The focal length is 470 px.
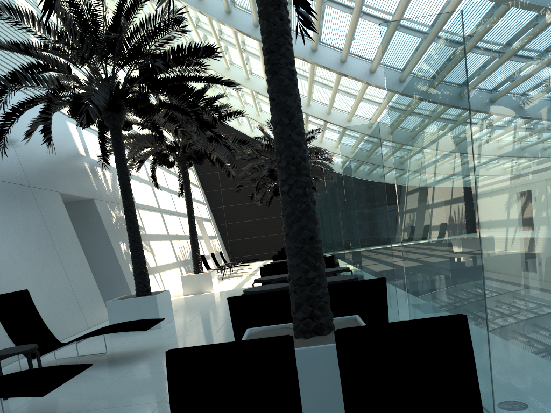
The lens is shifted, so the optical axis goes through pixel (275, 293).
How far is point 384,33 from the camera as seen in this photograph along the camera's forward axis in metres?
2.93

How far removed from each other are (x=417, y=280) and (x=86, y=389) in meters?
3.99

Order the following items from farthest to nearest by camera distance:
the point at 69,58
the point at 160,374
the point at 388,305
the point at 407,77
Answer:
1. the point at 69,58
2. the point at 388,305
3. the point at 160,374
4. the point at 407,77

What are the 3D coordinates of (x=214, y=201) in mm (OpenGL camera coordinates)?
(-4349, 6639, -33703)

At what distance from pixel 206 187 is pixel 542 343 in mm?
32745

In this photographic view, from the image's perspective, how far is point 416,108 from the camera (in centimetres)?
298

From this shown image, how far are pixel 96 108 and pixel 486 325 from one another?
22.4ft

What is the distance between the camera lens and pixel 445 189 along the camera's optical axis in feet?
9.94

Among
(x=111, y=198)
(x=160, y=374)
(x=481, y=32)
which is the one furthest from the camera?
(x=111, y=198)

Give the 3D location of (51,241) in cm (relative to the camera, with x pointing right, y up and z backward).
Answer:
(-482, 113, -1010)

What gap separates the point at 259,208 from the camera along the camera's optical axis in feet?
110

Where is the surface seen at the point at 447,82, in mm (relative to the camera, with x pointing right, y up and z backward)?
(1082, 1334, -2953)

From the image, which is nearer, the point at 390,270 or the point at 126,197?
the point at 390,270

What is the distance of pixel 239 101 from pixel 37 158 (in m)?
17.7

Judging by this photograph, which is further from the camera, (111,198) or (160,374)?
(111,198)

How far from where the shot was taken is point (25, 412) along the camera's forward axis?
4.76 meters

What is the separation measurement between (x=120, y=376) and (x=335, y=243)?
468cm

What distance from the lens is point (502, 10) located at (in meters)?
2.40

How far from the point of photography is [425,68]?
9.67 feet

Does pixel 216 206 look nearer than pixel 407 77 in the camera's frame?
No

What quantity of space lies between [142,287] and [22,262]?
221cm

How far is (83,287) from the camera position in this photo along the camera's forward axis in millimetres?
10788

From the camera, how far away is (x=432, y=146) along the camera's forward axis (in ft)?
9.85
